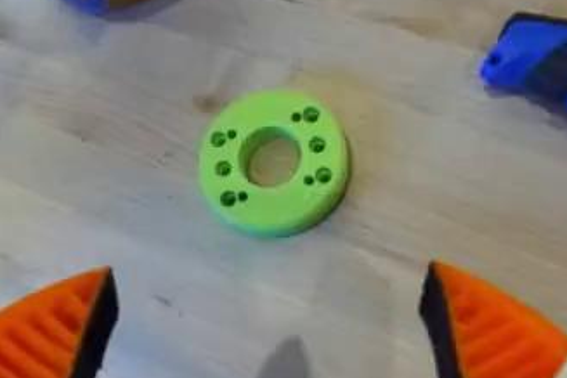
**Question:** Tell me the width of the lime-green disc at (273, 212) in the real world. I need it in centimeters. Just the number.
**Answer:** 8.9

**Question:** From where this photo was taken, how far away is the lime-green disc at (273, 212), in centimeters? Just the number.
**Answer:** 36.7

